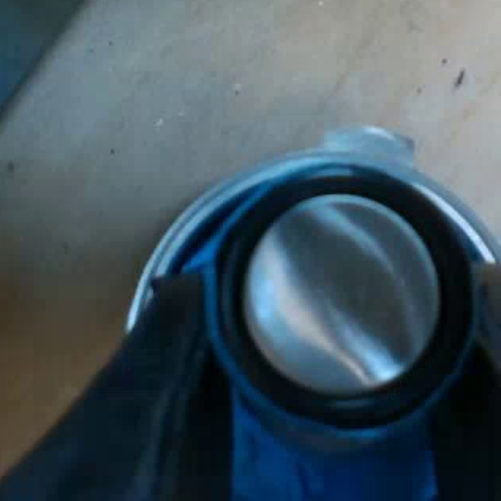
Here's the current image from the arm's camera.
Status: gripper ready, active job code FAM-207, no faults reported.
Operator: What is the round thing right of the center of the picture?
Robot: A shiny metal disc with a black rim
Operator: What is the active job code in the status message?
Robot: FAM-207
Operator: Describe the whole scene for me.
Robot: A shiny, round metal top with a black rim is seen close up, with blue material around it and a clear, curved rim behind it. Dark gripper-like shapes reach in from the lower left and the right edge. The surface behind is pale and brownish with a few small dark specks, and the picture is blurry.
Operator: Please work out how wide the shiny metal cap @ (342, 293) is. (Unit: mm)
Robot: 18
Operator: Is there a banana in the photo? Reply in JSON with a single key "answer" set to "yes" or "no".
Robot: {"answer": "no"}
